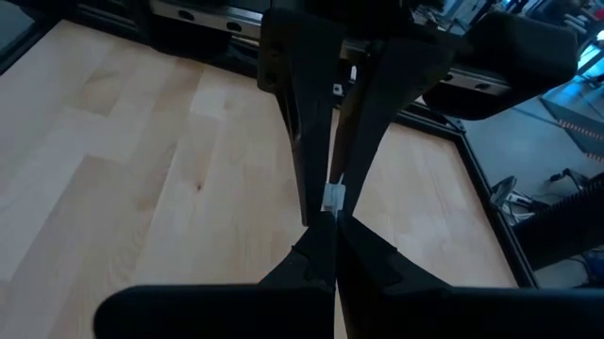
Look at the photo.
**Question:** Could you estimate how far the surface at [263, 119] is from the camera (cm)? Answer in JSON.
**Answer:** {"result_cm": 46.8}

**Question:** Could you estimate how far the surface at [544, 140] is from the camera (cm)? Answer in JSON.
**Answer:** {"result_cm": 297.9}

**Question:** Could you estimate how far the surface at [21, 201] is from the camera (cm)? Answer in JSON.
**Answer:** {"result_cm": 27.8}

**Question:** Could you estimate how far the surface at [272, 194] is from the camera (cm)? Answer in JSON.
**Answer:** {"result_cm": 38.9}

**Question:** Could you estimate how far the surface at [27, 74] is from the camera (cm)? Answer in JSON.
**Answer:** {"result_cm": 36.1}

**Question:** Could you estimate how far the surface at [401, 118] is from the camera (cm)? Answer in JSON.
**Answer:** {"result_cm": 60.3}

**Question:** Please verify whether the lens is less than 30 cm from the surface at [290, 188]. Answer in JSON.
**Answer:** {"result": false}

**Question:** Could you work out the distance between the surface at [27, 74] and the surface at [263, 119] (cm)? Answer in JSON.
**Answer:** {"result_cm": 29.1}

